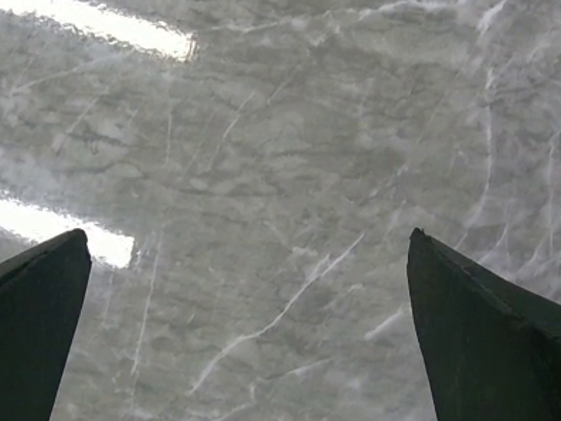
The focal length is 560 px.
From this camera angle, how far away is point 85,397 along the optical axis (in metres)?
0.32

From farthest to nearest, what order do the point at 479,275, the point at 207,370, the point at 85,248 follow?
the point at 207,370 → the point at 85,248 → the point at 479,275

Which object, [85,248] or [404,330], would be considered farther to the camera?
[404,330]

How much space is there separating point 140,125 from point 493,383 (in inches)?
9.71

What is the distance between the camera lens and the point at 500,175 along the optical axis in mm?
300

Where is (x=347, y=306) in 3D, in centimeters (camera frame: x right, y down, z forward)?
(3.7, 5.2, 31.0)

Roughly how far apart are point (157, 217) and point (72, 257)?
171mm

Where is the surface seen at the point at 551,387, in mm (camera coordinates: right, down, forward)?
(36, 23, 76)

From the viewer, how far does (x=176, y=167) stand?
30.3 centimetres

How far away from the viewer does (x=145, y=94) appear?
0.30m

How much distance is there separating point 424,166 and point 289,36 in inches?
3.95

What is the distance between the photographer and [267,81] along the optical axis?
297 millimetres

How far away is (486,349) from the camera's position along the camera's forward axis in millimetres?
97

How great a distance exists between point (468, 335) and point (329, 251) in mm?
201

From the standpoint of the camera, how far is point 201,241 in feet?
1.01

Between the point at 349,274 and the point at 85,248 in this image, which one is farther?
the point at 349,274

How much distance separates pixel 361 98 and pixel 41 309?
217 millimetres

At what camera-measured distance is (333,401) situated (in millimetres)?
316

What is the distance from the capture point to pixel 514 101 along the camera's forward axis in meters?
0.29

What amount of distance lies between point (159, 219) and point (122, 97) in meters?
0.07

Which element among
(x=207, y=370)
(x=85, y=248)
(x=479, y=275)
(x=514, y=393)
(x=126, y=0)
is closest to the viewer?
(x=514, y=393)

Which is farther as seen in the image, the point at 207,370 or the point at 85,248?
the point at 207,370

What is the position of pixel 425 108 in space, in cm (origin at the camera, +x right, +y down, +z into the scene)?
(7.7, -5.5, 29.6)
